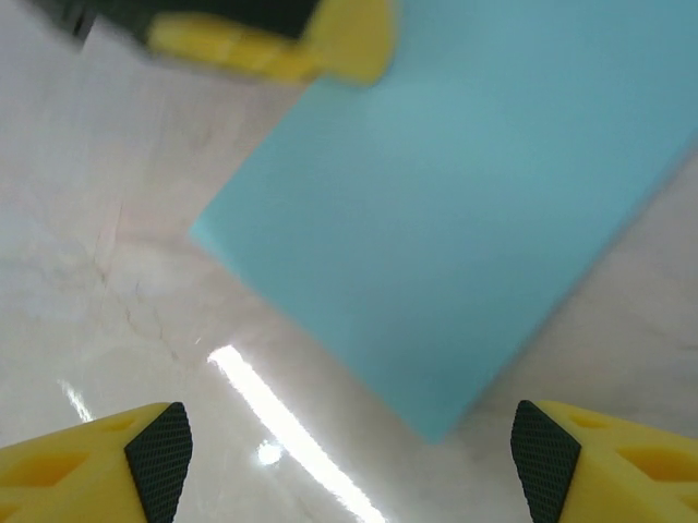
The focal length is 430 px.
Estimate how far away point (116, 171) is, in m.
0.18
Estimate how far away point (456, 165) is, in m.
0.13
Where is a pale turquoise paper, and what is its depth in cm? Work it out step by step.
Position in the image: (418, 215)
Edge pixels: (390, 72), (599, 253)
Span in pixels = sqrt((599 - 390)^2 + (253 - 72)^2) = 276 px
Real span: about 8.7 cm
Distance = focal length * real span / span in pixels = 430 * 8.7 / 276 = 13.6 cm
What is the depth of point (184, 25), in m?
0.09
